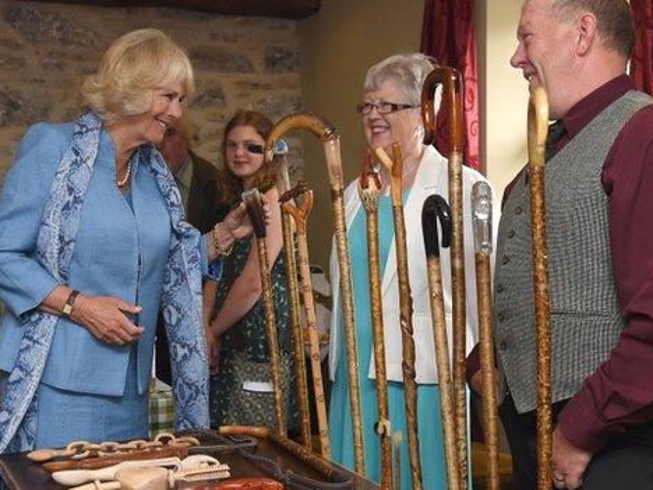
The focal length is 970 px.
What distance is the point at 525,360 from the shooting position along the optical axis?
5.06 feet

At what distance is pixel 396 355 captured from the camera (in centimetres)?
209

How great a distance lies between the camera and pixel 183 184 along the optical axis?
3.72 m

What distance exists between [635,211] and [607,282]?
0.13m

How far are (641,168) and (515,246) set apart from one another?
0.91ft

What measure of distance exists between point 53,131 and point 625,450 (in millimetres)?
1215

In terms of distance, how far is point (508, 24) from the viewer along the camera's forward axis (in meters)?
3.53

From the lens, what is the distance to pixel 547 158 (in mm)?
1625

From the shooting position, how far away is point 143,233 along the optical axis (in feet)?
6.36

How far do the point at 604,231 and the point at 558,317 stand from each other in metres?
0.15

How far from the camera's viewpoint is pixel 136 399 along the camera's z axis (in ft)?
6.46

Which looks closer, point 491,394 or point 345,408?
point 491,394

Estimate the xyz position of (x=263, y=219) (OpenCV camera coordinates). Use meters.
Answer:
(-0.12, -0.05, 1.76)

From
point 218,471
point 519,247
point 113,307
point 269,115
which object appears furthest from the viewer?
point 269,115

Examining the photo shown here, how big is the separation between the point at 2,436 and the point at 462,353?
0.95 meters

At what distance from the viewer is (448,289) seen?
6.83ft

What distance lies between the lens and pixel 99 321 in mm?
1834

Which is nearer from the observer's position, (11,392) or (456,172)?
(456,172)

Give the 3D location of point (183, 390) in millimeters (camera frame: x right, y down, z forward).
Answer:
(-308, 312, 2080)

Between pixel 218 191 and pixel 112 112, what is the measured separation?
1151 mm

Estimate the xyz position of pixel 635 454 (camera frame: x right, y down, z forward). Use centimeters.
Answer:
(46, 31, 144)

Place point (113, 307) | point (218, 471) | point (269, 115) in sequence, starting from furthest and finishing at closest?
point (269, 115)
point (113, 307)
point (218, 471)

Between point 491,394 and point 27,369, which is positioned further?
point 27,369
